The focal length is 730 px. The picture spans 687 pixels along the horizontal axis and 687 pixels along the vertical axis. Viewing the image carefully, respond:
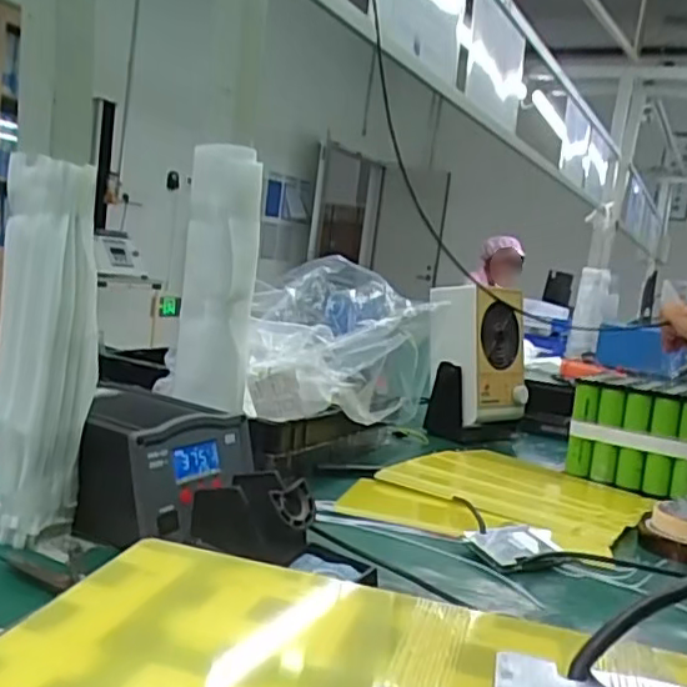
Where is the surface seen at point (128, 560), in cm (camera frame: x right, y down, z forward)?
(-8.1, 8.2, 27.4)

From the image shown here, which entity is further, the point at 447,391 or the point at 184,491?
the point at 447,391

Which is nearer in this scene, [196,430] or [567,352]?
[196,430]

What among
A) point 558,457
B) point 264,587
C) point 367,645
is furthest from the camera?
point 558,457

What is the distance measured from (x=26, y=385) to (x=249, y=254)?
258 mm

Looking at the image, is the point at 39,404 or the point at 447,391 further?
the point at 447,391

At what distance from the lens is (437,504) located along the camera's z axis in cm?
82.9

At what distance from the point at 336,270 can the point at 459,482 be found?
320 millimetres

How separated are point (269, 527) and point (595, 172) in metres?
2.31

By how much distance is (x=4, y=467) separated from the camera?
0.58 metres

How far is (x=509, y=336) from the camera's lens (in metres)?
1.18

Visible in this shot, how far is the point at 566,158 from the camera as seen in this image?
2.27 meters

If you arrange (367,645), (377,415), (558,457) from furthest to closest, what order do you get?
(558,457)
(377,415)
(367,645)

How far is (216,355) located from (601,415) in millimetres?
514

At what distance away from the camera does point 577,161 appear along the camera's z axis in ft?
7.72

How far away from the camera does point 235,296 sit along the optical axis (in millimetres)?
732

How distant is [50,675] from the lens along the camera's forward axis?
20.2 centimetres

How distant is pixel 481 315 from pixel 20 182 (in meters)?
0.71

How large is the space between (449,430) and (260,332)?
0.42 m

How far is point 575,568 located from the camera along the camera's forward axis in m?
0.64

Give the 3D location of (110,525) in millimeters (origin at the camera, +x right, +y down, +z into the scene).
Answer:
(-195, 152, 609)

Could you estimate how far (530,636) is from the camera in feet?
0.82

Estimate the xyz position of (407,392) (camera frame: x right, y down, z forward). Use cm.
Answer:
(8.1, 6.2, 91.3)
